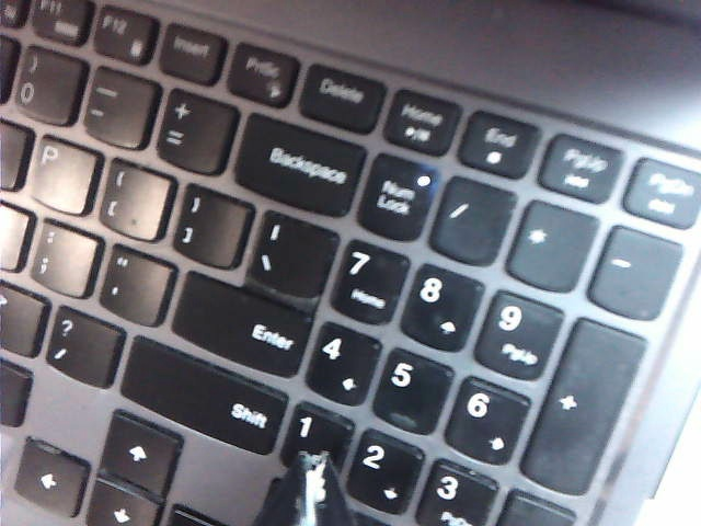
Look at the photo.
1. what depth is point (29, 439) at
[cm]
12.4cm
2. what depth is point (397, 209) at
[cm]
10.2cm
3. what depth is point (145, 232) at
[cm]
11.3cm
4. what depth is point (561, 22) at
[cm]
9.4cm
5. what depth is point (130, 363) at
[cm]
11.6cm
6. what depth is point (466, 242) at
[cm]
10.0cm
